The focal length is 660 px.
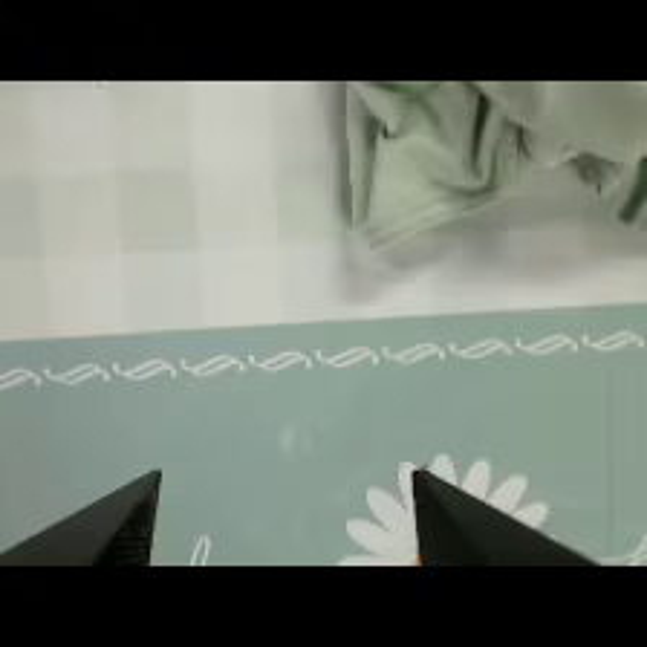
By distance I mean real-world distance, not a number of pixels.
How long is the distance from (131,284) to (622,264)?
0.841 ft

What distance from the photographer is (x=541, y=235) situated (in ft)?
1.132

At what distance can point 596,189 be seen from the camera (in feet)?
1.120

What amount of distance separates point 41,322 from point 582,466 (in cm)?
29.8

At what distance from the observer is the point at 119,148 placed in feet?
1.090

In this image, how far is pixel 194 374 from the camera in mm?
348

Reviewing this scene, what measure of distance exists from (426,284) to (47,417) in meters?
0.210

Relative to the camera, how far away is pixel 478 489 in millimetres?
361

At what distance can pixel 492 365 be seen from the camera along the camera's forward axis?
35.3cm

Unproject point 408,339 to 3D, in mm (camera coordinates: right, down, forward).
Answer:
(68, -11, 350)

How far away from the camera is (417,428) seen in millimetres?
356

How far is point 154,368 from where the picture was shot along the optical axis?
0.347 meters

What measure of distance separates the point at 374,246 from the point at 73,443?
0.619 ft

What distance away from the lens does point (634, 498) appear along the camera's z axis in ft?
1.191

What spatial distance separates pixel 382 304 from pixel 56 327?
0.170m

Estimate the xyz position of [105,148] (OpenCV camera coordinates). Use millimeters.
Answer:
(-88, -106, 332)

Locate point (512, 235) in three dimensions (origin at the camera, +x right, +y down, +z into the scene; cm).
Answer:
(12.1, -6.5, 34.5)

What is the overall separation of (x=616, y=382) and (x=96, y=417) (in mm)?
278
